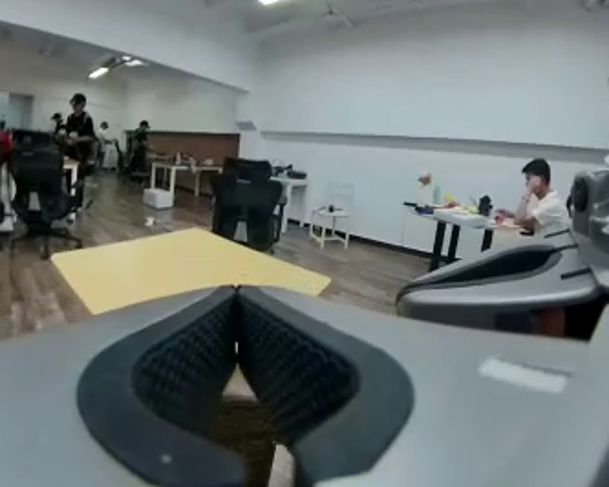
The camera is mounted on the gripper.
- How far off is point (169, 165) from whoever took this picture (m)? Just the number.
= 4.46
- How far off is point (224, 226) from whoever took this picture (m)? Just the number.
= 2.10
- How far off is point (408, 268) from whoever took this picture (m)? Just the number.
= 3.38
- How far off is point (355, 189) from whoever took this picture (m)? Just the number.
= 4.07
